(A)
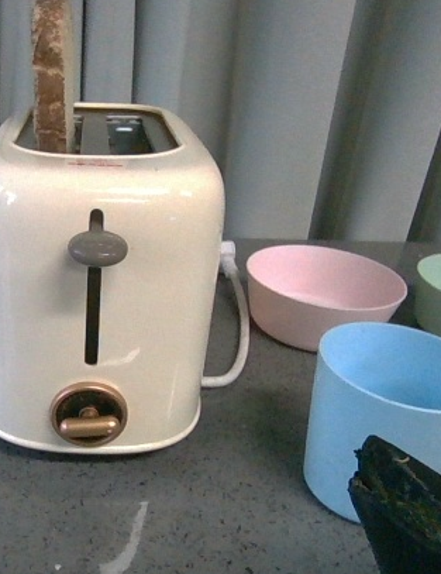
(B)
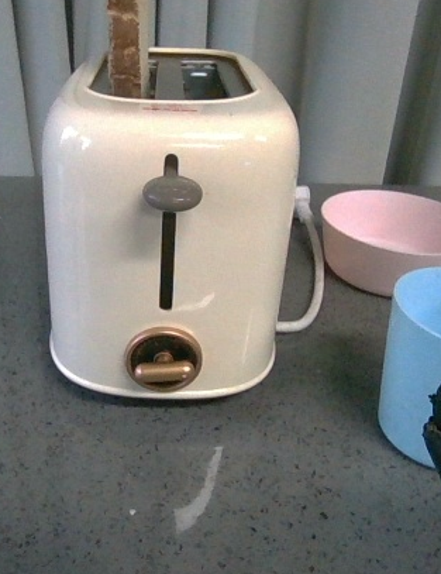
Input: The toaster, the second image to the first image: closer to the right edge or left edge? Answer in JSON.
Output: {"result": "left edge"}
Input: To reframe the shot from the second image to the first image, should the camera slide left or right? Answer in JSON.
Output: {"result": "right"}
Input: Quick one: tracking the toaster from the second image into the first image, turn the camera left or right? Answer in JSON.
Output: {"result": "left"}
